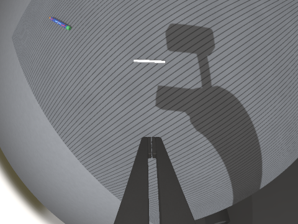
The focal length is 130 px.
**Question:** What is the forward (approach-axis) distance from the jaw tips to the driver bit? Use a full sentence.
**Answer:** The forward offset of the driver bit from the gripper's fingertips along the approach axis is 4.9 inches.

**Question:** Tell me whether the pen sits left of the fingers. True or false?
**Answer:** True

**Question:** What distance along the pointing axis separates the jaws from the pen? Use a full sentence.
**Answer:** Ignoring sideways offset, the pen is ahead of the fingertips along the gripper's pointing direction by 7.2 inches.

